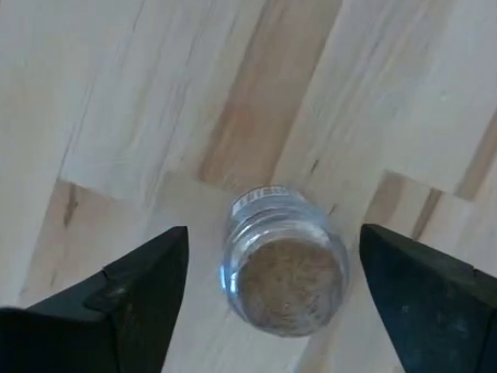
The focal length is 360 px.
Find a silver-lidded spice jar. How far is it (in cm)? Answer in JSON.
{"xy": [284, 269], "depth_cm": 9.8}
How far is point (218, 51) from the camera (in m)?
0.145
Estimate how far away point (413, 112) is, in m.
0.149
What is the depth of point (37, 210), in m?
0.154
